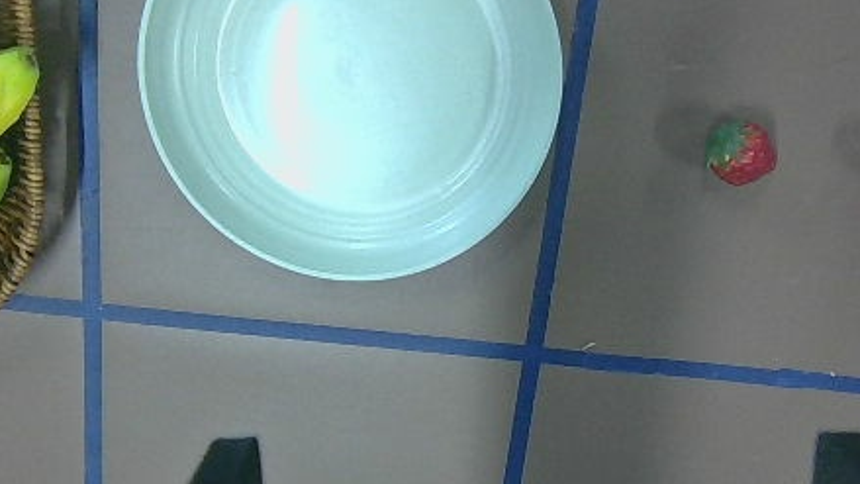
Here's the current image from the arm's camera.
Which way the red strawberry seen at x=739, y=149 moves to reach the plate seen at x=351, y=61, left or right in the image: left.
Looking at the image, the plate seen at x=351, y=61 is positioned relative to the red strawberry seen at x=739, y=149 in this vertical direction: up.
